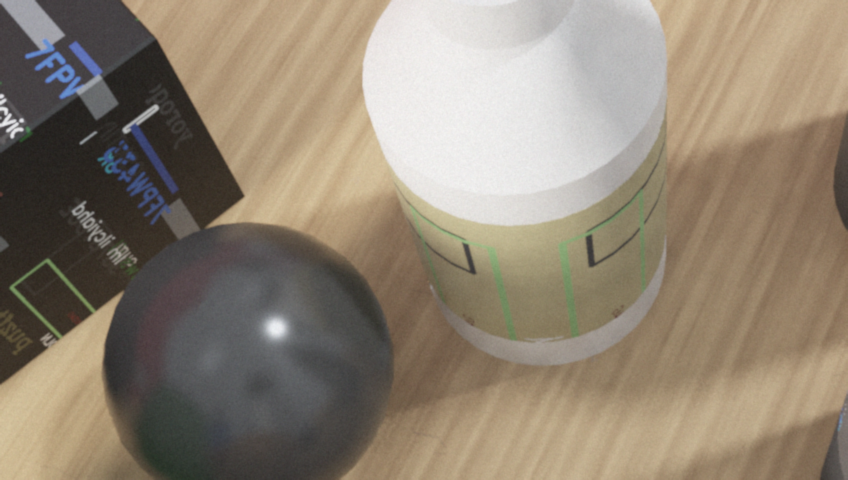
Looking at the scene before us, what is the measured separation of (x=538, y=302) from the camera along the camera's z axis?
30.5cm

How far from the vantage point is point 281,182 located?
375 millimetres

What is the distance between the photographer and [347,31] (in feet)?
1.298

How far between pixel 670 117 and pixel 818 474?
4.08 inches

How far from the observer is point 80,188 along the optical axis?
327 millimetres

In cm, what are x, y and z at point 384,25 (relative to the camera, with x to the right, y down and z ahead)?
(-0.8, -4.4, 27.6)

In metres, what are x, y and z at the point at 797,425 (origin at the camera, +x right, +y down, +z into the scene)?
(0.089, 0.044, 0.322)

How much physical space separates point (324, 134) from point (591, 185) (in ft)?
0.432

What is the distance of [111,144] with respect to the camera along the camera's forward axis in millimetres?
323

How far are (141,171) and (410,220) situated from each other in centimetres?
7.6

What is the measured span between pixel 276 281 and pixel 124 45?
0.067 m

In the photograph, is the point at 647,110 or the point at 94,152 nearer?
the point at 647,110

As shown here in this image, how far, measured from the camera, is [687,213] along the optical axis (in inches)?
13.86

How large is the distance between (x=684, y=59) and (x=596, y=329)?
9.1cm

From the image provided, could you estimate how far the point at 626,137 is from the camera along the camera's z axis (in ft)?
0.859

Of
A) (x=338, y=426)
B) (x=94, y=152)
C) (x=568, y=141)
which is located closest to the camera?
(x=568, y=141)

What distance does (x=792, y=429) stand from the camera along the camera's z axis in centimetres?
32.2

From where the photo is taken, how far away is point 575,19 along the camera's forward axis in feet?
0.823

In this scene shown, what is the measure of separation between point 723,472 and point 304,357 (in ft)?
0.348

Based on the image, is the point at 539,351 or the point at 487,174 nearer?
the point at 487,174

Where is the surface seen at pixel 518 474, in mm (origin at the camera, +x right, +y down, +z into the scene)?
(23, 56, 327)

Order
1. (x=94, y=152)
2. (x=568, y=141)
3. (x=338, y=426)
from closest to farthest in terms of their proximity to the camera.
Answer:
(x=568, y=141) < (x=338, y=426) < (x=94, y=152)
